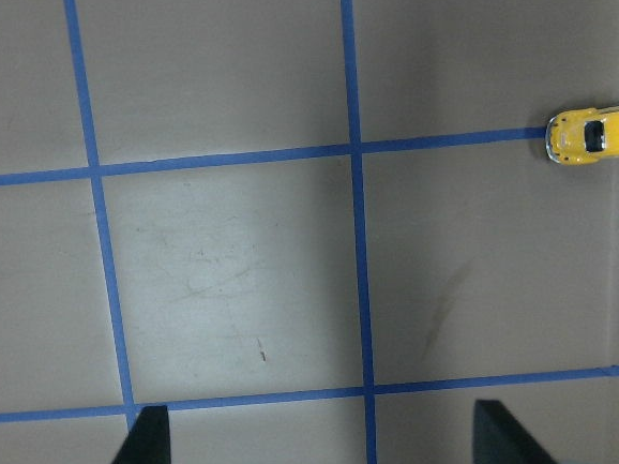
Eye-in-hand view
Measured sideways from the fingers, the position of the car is 24 cm right.
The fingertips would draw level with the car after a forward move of 28 cm.
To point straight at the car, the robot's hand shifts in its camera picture up.
